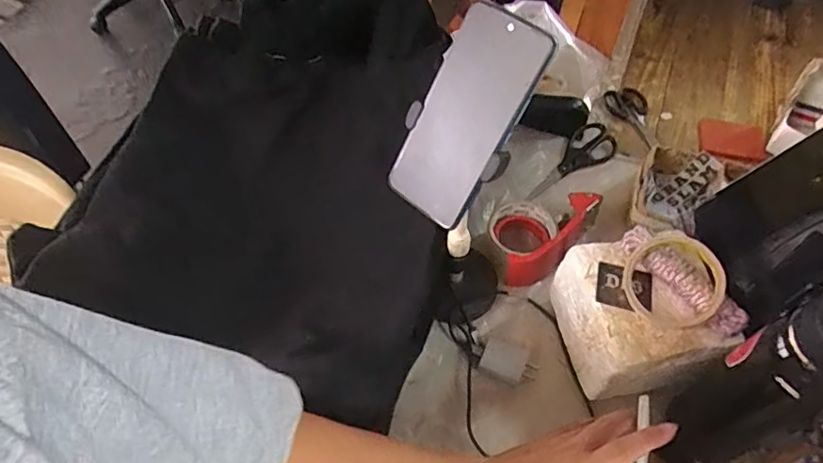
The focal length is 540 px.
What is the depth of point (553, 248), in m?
0.668
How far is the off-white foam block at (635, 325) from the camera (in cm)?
59.1
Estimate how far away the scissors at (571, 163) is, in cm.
79.2
